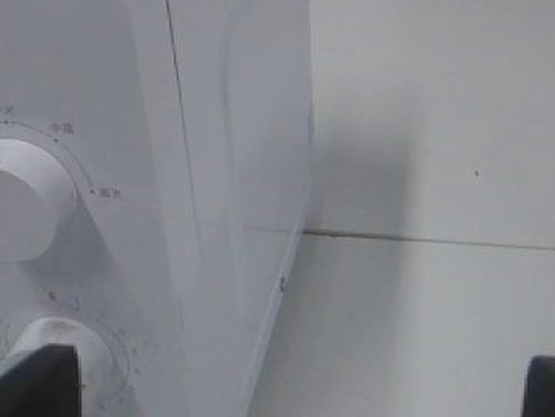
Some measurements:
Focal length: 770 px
- real distance point 291,356 to point 188,133: 20 centimeters
- Distance (point 528,236, point 406,339): 14 centimeters
- camera depth of point 429,131: 67 centimeters
- estimated depth of point 188,133: 28 centimeters
- point 386,122 to point 528,236 depth separation: 15 centimeters
- point 518,337 distance from viewpoint: 45 centimeters
